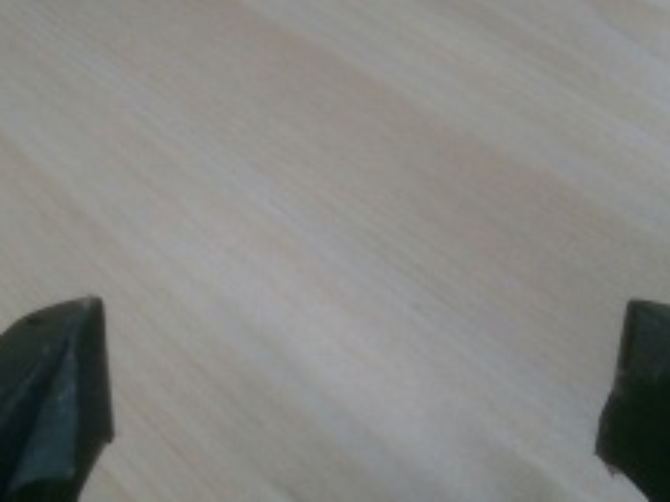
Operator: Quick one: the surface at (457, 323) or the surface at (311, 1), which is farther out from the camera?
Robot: the surface at (311, 1)
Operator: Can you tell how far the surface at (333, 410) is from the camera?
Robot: around 5.5 inches
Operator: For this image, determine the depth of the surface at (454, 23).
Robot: around 7.8 inches
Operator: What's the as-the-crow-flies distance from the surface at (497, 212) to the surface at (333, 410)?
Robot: around 2.4 inches
